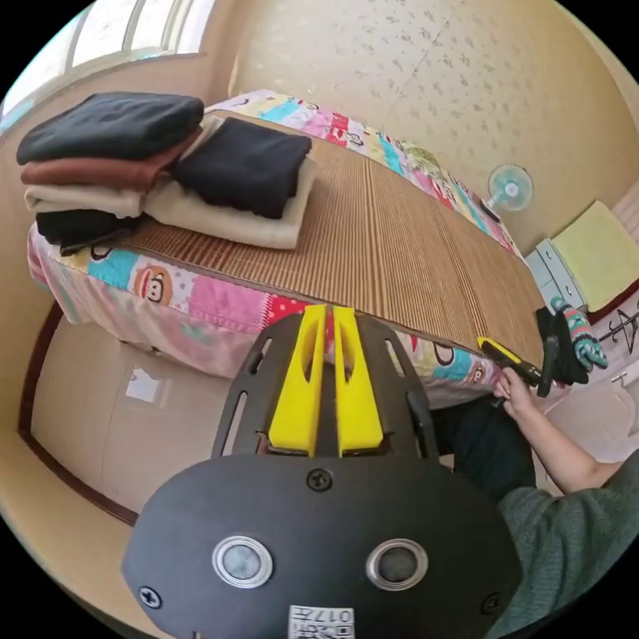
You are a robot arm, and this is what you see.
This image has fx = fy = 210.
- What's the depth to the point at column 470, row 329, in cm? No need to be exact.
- The depth is 49 cm.
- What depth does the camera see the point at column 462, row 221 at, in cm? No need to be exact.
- Roughly 91 cm from the viewpoint.
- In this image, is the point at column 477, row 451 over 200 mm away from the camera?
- yep
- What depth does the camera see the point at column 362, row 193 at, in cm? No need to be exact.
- About 60 cm.
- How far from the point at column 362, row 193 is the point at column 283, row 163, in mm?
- ~365 mm
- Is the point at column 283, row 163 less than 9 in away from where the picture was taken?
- nope
